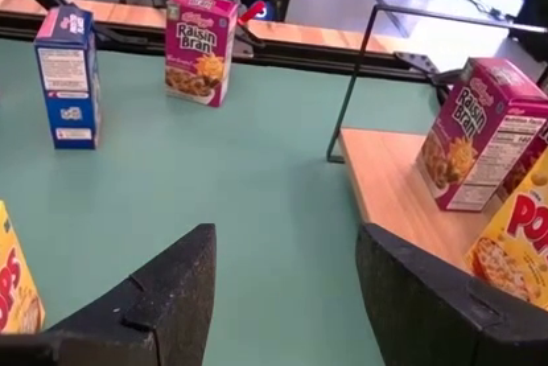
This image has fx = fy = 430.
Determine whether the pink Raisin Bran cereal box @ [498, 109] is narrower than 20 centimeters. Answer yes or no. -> Yes.
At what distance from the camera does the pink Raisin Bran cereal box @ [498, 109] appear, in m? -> 0.330 meters from the camera.
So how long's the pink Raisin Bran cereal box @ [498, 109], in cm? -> I'd guess 12.7 centimeters.
